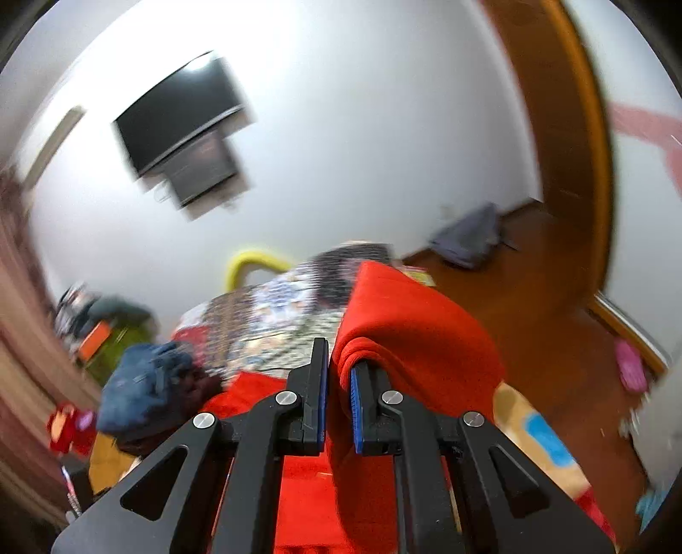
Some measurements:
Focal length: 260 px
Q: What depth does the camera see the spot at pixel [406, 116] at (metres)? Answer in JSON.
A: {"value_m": 1.260}
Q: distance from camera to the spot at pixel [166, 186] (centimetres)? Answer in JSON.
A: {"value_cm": 125.9}
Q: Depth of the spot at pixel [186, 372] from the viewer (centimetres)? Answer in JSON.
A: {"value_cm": 47.6}
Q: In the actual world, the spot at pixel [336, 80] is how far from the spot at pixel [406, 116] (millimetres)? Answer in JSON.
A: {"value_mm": 456}
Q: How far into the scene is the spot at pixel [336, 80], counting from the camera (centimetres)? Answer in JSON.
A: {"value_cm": 112.0}
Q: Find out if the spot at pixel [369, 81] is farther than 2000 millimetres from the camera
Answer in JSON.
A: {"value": false}
